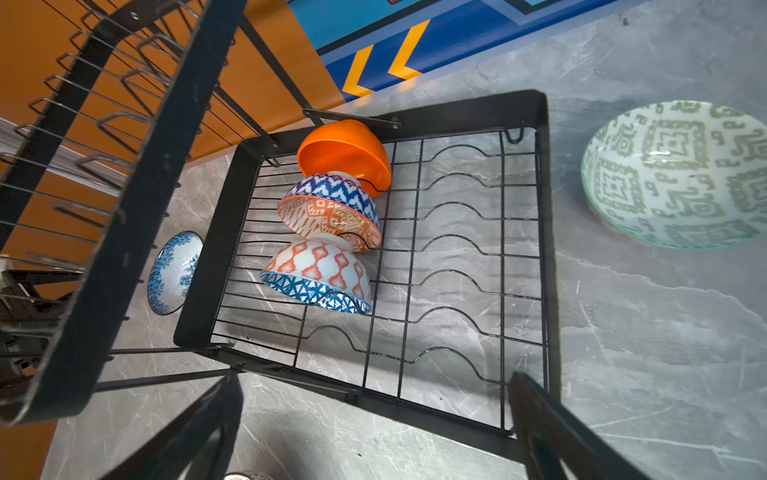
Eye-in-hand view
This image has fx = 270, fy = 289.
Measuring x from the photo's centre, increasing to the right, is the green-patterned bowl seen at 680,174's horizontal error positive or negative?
Positive
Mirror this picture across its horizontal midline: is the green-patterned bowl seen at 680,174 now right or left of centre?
Right
